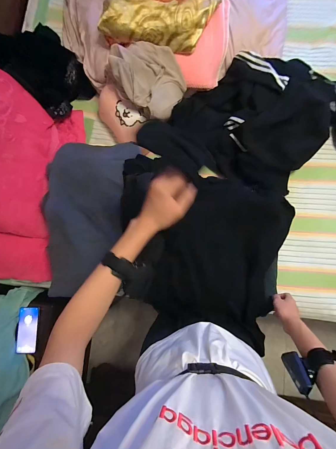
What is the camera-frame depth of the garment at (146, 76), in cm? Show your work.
Opposite edges: (107, 81), (185, 81)
Actual span across the view ≈ 26.5 cm
Span in pixels = 185 − 107 = 78 px
Focal length ≈ 210 px
Distance = focal length × actual span ÷ span in pixels = 210 × 26.5 ÷ 78 = 71.3 cm
